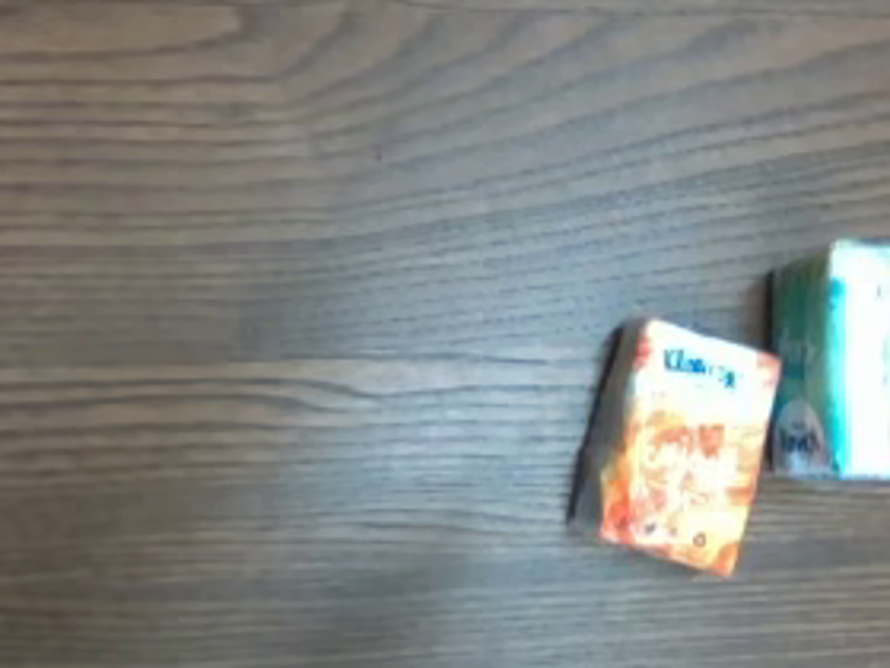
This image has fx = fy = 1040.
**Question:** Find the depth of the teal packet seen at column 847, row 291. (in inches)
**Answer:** about 12.7 in

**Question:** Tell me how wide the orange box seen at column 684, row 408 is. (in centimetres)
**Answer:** about 5.5 cm

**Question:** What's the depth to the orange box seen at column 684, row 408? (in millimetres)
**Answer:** about 336 mm

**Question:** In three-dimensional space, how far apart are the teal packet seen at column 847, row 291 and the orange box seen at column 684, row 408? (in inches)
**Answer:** about 2.5 in

